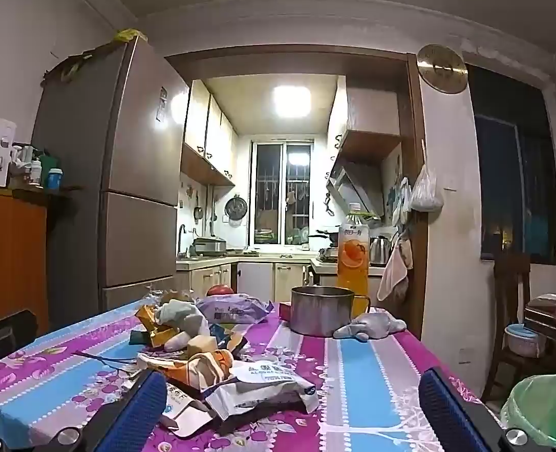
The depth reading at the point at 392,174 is 2.23 metres.
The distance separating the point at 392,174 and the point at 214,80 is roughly 1.70 metres.
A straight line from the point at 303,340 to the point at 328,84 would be 2.54 metres long.
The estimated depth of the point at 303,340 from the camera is 0.58 metres.
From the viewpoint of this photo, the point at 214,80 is 2.54 metres away.
